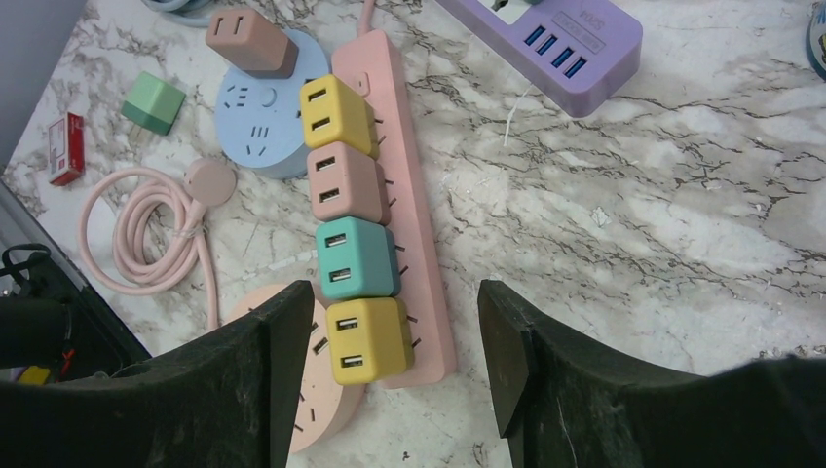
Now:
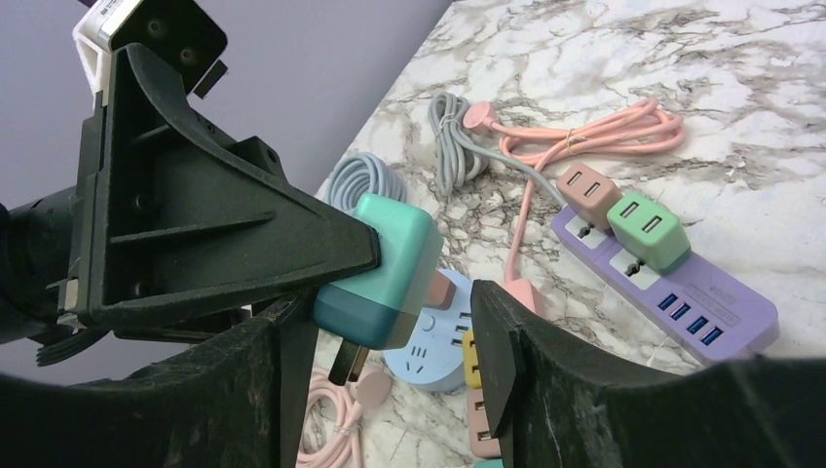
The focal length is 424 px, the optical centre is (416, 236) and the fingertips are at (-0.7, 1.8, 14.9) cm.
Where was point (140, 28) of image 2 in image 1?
out of view
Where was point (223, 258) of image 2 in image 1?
out of view
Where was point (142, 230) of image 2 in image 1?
out of view
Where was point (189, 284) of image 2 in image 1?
out of view
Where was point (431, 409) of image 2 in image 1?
[282, 198]
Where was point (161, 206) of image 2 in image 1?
out of view
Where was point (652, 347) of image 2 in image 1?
[515, 98]
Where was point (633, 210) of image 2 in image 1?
out of view
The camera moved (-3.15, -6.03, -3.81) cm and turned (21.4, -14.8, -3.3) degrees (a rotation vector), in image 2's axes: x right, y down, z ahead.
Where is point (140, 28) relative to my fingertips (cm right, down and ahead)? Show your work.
Same point in image 1: out of view, so can't triangulate
Depth ≈ 18.2 cm
Right of the camera ≈ -12.0 cm
Down from the camera ≈ -9.1 cm
From the fingertips = (right, down, depth) − fingertips = (-12.0, -9.1, 18.2) − (-0.7, 1.8, 14.9) = (-11.3, -10.9, 3.3) cm
Between the fingers? no
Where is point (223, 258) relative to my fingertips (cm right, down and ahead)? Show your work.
Same point in image 1: out of view, so can't triangulate
Depth ≈ 13.1 cm
Right of the camera = (x − centre x) × depth / focal length = (223 − 416) × 13.1 / 424 = -6.0 cm
Down from the camera = (y − centre y) × depth / focal length = (258 − 236) × 13.1 / 424 = 0.7 cm
From the fingertips = (right, down, depth) − fingertips = (-6.0, 0.7, 13.1) − (-0.7, 1.8, 14.9) = (-5.3, -1.1, -1.8) cm
Between the fingers? no
